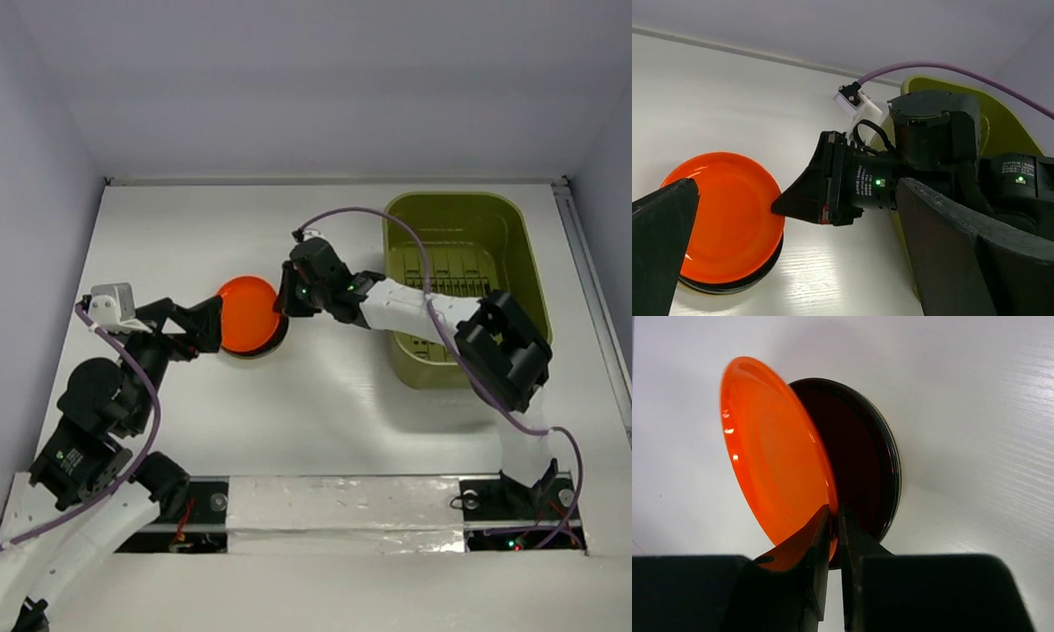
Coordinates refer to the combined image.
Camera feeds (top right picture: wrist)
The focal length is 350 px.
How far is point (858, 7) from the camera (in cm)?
72.8
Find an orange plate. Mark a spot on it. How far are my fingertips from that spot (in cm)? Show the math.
Where the fingertips would meet: at (795, 184), depth ≈ 14.9 cm
Orange plate: at (725, 215), depth ≈ 42.4 cm
Forward = object depth - fingertip depth = 42.4 - 14.9 = 27.5 cm
Right of the fingertips ≈ -9.6 cm
Down from the fingertips ≈ 6.7 cm
Total distance = √(forward² + right² + down²) = √(27.5² + (-9.6)² + 6.7²) = 29.9 cm
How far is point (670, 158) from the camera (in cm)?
49.1
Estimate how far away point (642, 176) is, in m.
0.458
